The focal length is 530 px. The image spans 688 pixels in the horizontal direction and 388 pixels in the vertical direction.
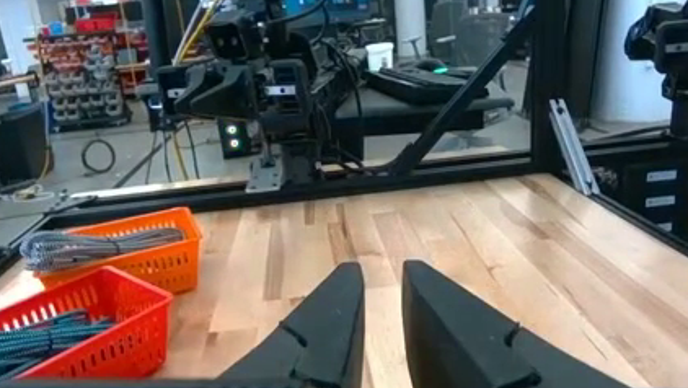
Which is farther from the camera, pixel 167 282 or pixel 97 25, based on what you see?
pixel 97 25

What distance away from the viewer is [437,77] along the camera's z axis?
119.6cm

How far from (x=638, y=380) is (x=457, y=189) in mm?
430

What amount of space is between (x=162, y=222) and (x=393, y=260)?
0.880 ft

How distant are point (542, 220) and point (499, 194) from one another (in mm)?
102

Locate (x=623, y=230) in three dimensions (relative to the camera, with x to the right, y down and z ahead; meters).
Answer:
(0.301, 0.039, 0.574)

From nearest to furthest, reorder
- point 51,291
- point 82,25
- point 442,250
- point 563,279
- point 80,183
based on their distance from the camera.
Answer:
point 51,291 < point 563,279 < point 442,250 < point 80,183 < point 82,25

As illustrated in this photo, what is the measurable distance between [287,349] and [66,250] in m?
0.478

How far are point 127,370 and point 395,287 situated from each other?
246mm

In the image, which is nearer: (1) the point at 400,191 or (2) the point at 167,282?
(2) the point at 167,282

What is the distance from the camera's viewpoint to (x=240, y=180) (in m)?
0.842

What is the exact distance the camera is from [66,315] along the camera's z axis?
440 mm

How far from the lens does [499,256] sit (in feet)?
1.807

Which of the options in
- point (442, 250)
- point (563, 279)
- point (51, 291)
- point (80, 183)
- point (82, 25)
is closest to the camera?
point (51, 291)

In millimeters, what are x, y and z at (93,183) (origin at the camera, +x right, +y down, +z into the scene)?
(-1997, -85, 4146)

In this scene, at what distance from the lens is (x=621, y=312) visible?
43.1 centimetres

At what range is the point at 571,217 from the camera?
623 millimetres

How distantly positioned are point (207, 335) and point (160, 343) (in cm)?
5.8

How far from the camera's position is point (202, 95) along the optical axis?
0.569m

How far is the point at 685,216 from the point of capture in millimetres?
802

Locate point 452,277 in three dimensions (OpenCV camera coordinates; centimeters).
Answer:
(10.5, 8.2, 51.9)

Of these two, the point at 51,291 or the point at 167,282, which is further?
the point at 167,282

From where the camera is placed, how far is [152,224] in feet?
1.981
